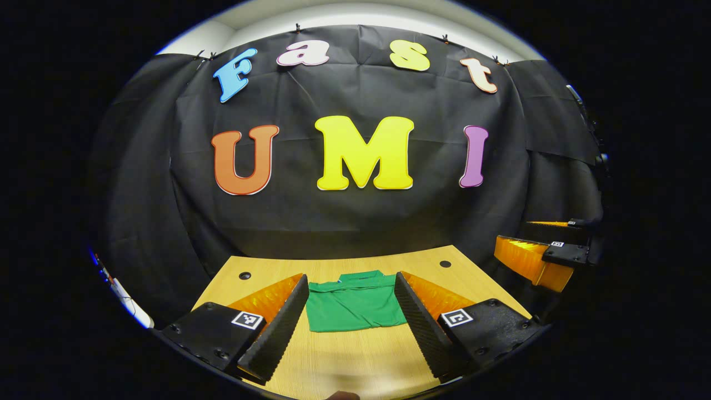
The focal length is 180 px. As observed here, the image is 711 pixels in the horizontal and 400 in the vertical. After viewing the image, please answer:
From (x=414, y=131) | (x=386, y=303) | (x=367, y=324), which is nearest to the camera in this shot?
(x=367, y=324)

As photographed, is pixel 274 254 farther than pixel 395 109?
Yes

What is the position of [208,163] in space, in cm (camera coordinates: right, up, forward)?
(-58.4, 18.4, 51.6)

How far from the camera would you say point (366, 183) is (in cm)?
61.1

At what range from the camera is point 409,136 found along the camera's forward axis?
1.892 ft

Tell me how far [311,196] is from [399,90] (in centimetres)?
55.8

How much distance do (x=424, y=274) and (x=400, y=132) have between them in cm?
60.6

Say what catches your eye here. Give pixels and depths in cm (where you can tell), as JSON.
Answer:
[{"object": "small square black-and-white marker tag", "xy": [248, 319]}, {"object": "green shirt", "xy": [355, 303], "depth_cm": 46.7}]

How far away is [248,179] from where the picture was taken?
1.841 ft

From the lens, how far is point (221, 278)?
501 mm

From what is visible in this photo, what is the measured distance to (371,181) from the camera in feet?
2.024

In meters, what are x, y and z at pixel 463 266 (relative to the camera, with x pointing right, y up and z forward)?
(0.461, -0.300, 0.602)

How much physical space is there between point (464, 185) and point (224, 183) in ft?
3.116

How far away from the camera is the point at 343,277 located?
59.7cm

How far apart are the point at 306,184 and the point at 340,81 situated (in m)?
0.448

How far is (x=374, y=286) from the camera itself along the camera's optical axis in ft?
1.779

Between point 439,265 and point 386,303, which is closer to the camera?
point 386,303

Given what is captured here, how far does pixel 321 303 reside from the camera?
0.464 meters
